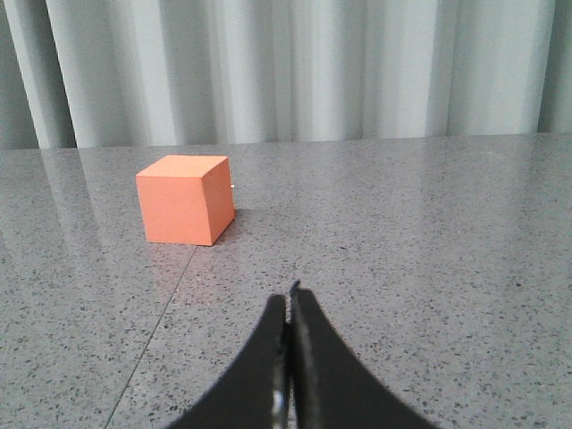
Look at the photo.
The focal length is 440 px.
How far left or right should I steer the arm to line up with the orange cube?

The horizontal offset in the image from the tool tip to the orange cube is 3.3 inches left.

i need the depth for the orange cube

From the viewpoint of this photo, the orange cube is 14.2 inches away.

